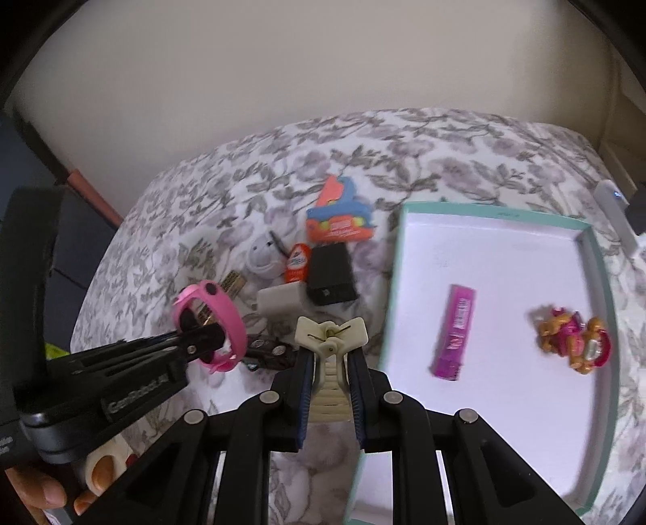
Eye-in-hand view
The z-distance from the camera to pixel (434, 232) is 23.9 cm.
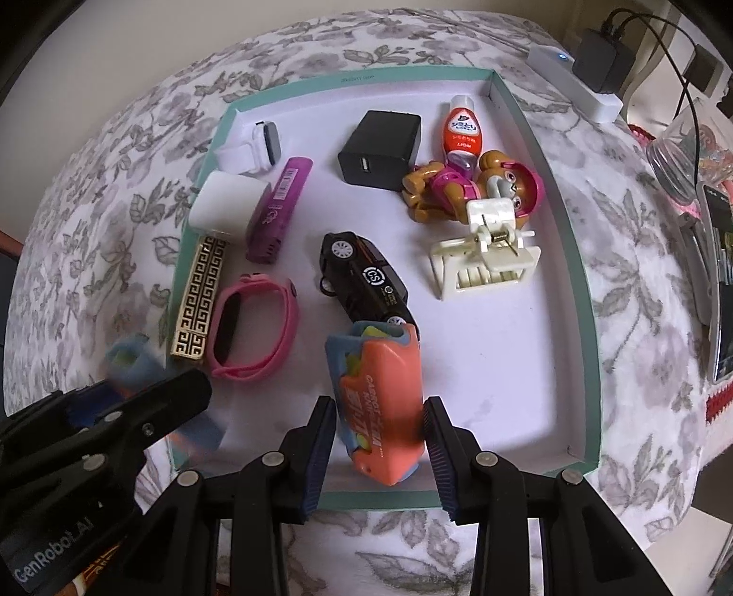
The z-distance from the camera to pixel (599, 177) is 16.7 cm.
